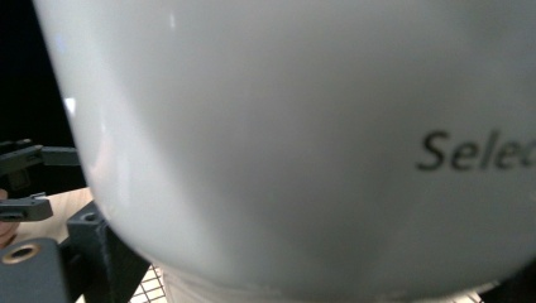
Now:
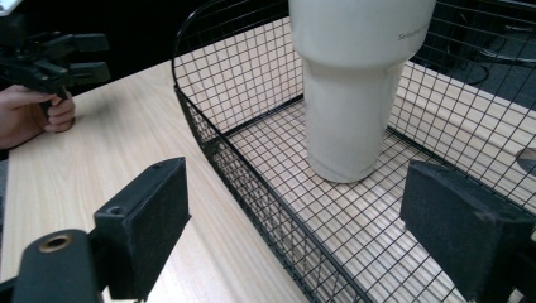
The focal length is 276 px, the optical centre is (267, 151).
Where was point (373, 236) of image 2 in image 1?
out of view
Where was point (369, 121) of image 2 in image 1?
out of view
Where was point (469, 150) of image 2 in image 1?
out of view
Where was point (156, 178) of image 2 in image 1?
on the gripper
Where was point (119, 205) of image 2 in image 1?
on the gripper
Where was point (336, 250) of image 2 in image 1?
out of view
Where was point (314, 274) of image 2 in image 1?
out of view
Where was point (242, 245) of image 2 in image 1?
out of view
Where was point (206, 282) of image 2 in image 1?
out of view
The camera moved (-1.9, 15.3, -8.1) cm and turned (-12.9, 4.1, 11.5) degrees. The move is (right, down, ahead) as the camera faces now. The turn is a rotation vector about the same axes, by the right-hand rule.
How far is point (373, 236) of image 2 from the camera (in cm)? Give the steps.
Same point in image 1: out of view, so can't triangulate
Depth by eye ≈ 25.2 cm
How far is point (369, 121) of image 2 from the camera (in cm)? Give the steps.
Same point in image 1: out of view, so can't triangulate
Depth by eye ≈ 22.9 cm
